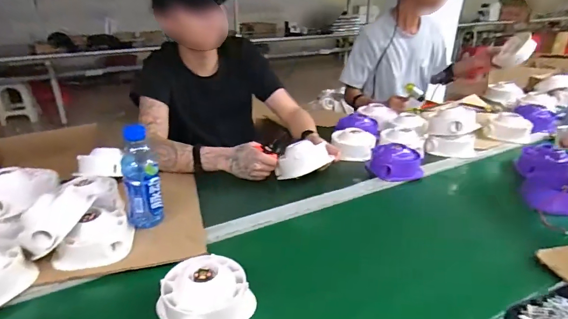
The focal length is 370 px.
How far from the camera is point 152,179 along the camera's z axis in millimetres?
717

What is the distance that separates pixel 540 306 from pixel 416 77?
1395 mm

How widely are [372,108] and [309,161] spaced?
57.0 cm

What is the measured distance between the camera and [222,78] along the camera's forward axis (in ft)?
4.204

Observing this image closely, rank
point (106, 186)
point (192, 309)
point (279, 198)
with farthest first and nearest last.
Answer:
point (279, 198) > point (106, 186) > point (192, 309)

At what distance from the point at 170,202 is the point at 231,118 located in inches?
19.86

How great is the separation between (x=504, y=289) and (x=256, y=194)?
63.8cm

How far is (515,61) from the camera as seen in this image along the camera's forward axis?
4.899 feet

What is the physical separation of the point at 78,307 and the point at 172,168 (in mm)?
409

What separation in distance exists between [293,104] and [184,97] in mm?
368

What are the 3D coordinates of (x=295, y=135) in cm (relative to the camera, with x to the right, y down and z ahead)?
(3.6, -7.6, 117.3)

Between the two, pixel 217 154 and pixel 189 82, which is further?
pixel 189 82

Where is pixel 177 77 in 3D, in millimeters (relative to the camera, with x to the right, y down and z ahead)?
(-349, -268, 1210)

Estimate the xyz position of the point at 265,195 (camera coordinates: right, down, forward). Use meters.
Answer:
(-0.054, 0.101, 1.038)

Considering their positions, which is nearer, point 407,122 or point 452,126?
point 452,126

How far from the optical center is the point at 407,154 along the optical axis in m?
1.002

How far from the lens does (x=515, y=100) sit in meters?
1.563

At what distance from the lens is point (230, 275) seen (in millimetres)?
575

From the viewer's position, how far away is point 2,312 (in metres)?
0.573

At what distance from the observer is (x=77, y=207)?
0.636 meters

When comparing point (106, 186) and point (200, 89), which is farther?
point (200, 89)

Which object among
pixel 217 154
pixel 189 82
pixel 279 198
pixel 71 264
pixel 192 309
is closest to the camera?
pixel 192 309

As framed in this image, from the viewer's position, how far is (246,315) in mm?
565
